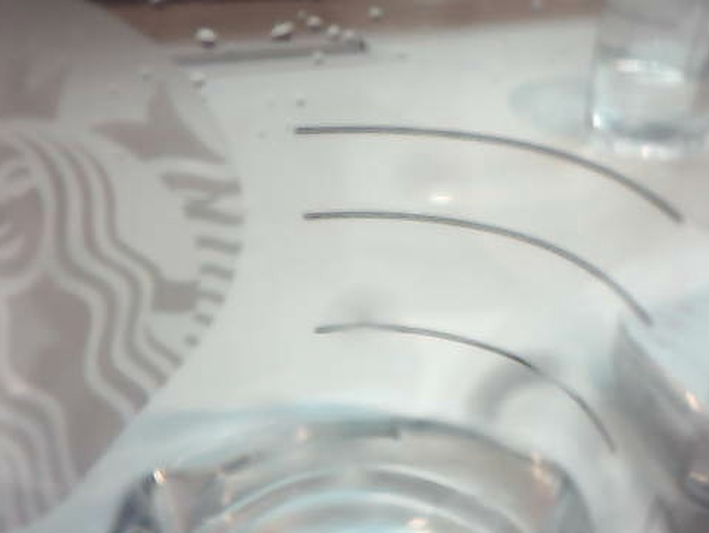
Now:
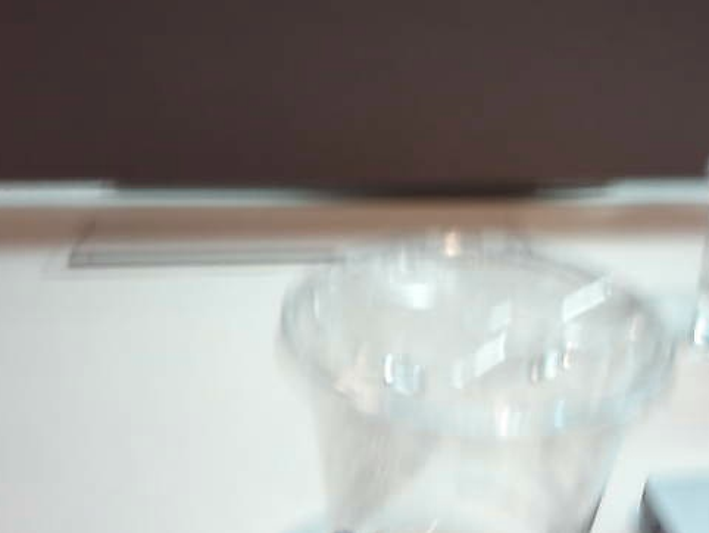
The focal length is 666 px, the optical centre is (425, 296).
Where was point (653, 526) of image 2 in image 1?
[646, 379]
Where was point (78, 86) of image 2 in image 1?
out of view
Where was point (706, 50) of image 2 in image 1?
out of view
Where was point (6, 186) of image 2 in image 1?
out of view
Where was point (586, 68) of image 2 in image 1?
out of view
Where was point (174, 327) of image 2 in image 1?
out of view
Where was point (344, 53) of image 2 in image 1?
out of view
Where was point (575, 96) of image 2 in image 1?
out of view
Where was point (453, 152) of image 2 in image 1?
out of view
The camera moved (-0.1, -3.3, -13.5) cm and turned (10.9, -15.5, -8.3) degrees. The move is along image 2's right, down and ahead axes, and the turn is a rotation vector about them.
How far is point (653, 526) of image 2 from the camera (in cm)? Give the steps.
In image 1: (646, 379)
Lens distortion: small
Without the rotation = (646, 379) rotated by (-10.9, 15.5, 8.3) degrees = (862, 588)
Parallax in x = 862 - 653 = 209 px
Pixels from centre = 862 - 425 = 437 px
Depth = (focal length × move right - pixels from centre × move ahead) / parallax = (666 × (-0.1) - 437 × (-13.5)) / 209 = (-66.6 - (-5899.5)) / 209 = 5832.9 / 209 = 27.9 cm
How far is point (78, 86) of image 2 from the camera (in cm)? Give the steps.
In image 1: out of view, so can't triangulate
Depth ≈ 56.4 cm
